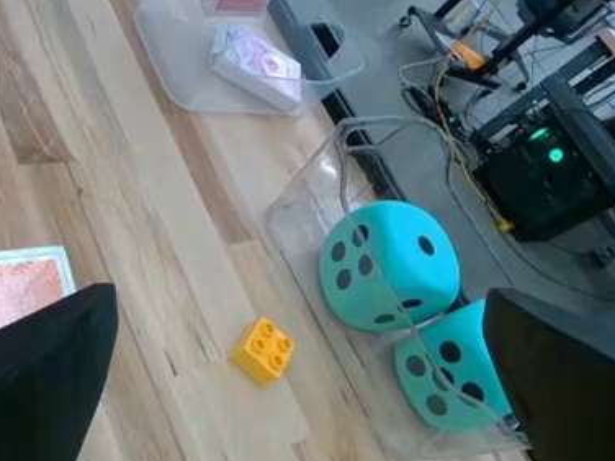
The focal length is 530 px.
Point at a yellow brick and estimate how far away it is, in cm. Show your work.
Position in the image: (262, 350)
Endpoints: (243, 334), (284, 370)
Span in pixels = sqrt((284 - 243)^2 + (370 - 334)^2) = 55 px
Real span: about 3.6 cm
Distance = focal length * real span / span in pixels = 530 * 3.6 / 55 = 34.7 cm
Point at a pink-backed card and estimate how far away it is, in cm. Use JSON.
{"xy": [0, 285], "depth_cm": 28.2}
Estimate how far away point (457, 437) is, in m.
0.392
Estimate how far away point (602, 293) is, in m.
3.079
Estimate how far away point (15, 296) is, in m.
0.283
